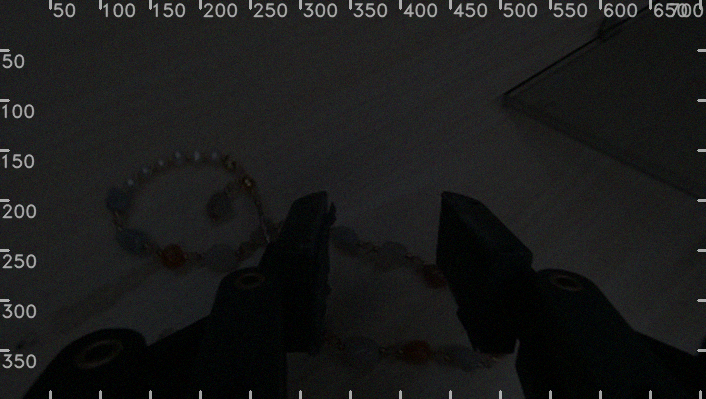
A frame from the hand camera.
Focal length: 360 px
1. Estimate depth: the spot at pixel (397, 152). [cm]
15.6 centimeters
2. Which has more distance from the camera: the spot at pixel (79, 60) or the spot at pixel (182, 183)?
the spot at pixel (79, 60)
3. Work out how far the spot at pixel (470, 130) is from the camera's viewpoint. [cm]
16.4 centimeters
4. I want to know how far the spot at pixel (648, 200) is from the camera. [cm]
15.3 centimeters
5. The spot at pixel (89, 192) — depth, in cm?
13.9 centimeters
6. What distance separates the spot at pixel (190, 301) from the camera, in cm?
12.3 centimeters
